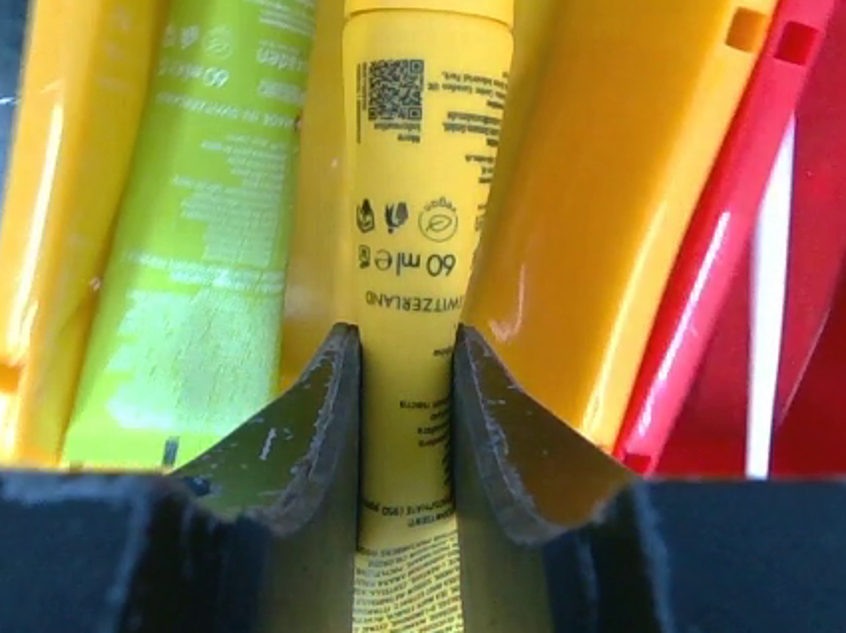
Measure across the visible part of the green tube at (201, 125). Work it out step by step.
True span ~ 3.3 cm
Endpoints: (143, 114), (297, 145)
Span in pixels = sqrt((297 - 143)**2 + (145 - 114)**2) = 157 px
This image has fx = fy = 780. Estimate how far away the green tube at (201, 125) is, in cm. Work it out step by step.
Distance from the camera = focal length * true span / span in pixels = 780 * 3.3 / 157 = 16.4 cm
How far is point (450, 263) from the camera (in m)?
0.124
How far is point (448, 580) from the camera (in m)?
0.134
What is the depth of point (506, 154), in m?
0.216
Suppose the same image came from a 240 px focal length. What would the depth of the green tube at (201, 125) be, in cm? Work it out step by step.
Distance from the camera = focal length * true span / span in pixels = 240 * 3.3 / 157 = 5.0 cm
